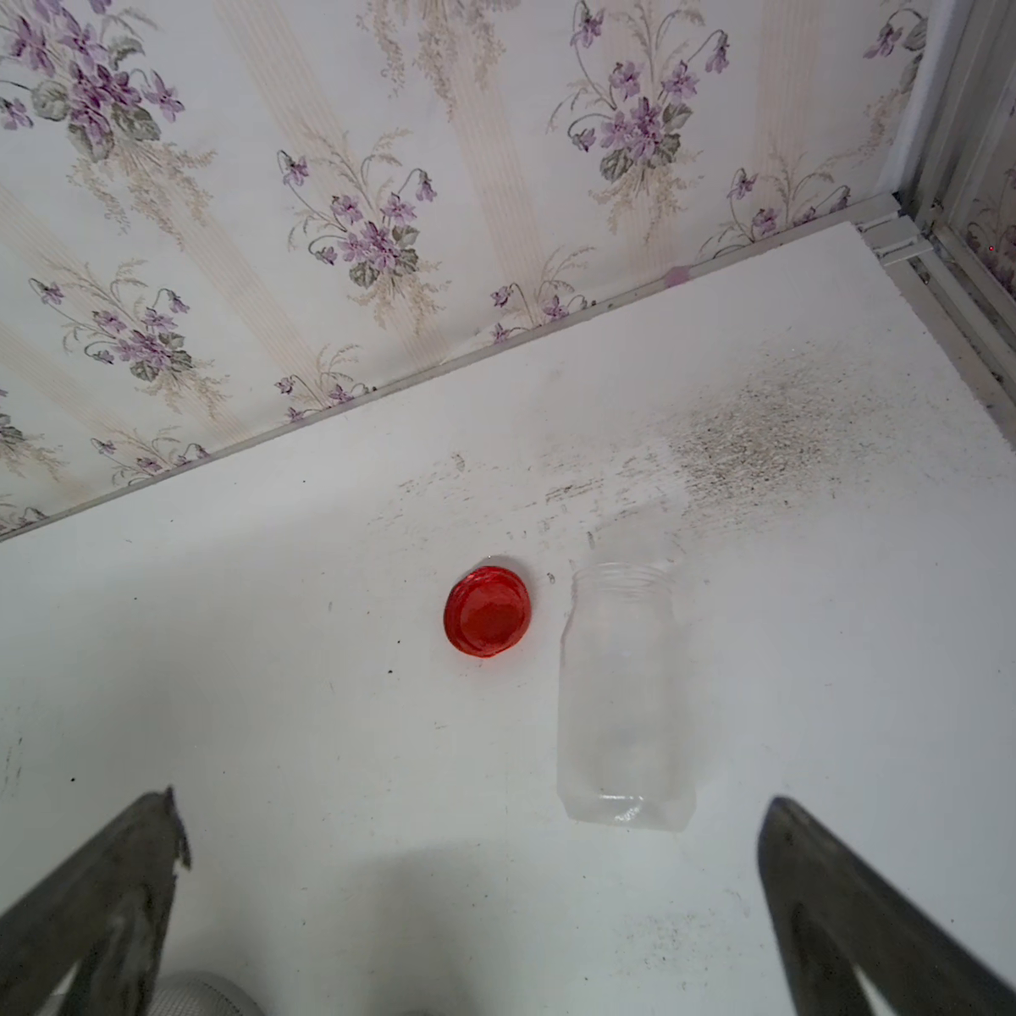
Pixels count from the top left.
object width the red lid (centimeters) = 6.4
the red lid camera depth (centimeters) = 42.6
